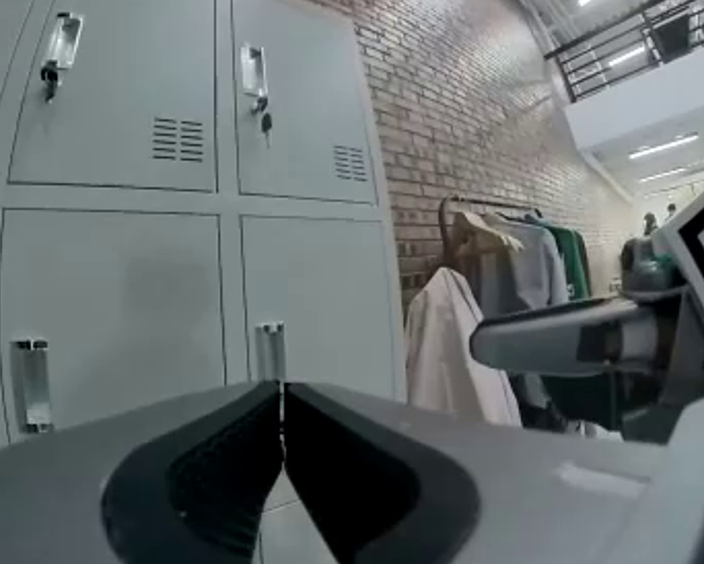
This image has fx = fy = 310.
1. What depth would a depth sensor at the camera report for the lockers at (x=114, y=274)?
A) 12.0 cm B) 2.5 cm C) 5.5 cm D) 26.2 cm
D)
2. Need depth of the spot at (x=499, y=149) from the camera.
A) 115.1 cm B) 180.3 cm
B)
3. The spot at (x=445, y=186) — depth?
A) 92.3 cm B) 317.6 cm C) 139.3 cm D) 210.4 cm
C)
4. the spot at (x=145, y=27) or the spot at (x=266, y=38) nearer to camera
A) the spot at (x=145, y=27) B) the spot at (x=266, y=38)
A)
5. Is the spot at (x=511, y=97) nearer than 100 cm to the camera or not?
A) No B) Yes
A)
